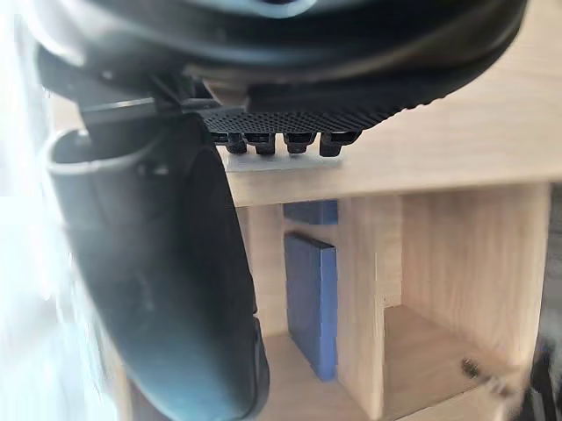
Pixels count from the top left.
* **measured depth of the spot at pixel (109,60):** 4.4 cm
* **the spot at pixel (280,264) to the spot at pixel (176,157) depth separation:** 65.0 cm
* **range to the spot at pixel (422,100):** 6.3 cm
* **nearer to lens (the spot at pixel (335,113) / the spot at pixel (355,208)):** the spot at pixel (335,113)
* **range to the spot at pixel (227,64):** 4.5 cm
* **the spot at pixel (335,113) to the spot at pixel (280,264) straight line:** 65.1 cm
